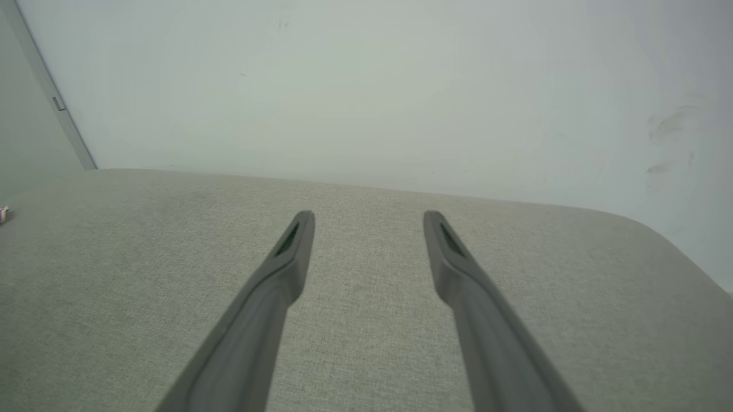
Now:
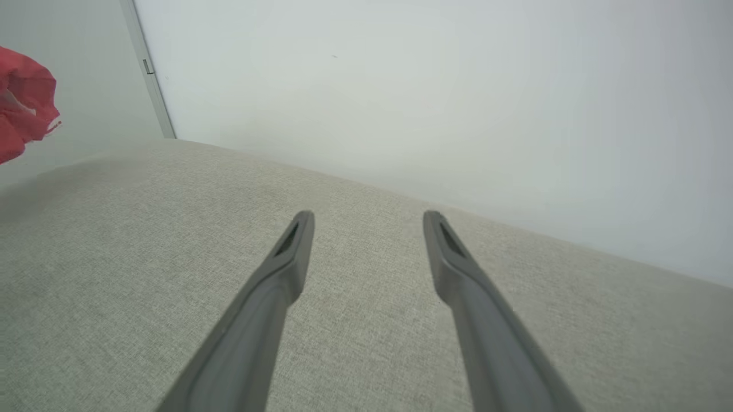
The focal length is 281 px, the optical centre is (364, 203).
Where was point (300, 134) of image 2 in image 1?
[225, 146]
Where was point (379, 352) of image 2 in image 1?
hidden
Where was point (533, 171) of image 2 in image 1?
[420, 148]
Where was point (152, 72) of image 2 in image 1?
[64, 108]
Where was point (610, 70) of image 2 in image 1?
[454, 62]
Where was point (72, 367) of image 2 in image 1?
[55, 340]
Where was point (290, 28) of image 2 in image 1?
[198, 53]
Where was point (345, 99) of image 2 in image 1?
[259, 110]
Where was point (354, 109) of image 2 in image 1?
[269, 117]
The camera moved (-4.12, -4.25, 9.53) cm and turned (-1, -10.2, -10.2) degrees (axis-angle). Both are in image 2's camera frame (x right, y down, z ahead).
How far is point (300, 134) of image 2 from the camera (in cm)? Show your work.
In image 1: (225, 146)
Lens distortion: small
Corrected for the turn = (225, 146) rotated by (1, 10.2, 10.2) degrees = (294, 127)
Parallax in y = 127 − 134 = -7 px, too small to triangulate
Estimated depth ≈ 62.8 cm
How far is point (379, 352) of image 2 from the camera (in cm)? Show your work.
In image 1: hidden, so can't triangulate
Estimated depth ≈ 19.8 cm
